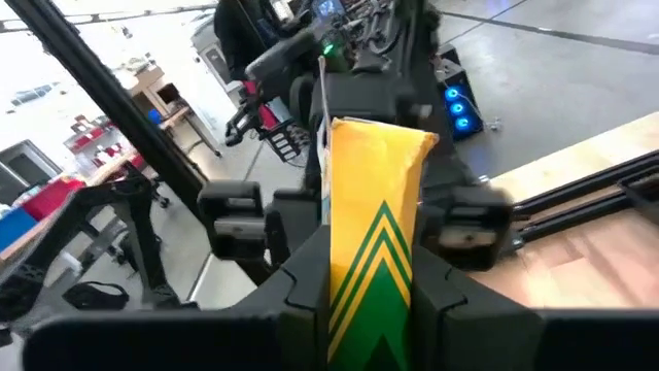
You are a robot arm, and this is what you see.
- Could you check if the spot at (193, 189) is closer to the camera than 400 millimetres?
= No
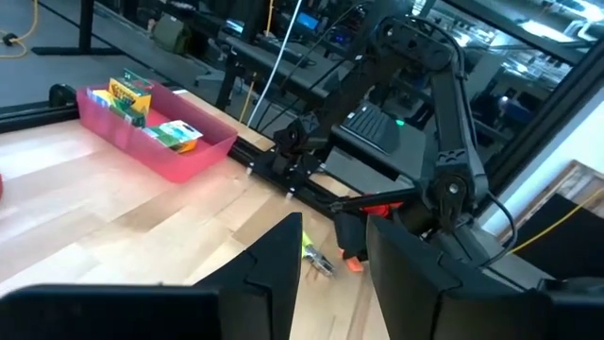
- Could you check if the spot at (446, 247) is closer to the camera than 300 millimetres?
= No
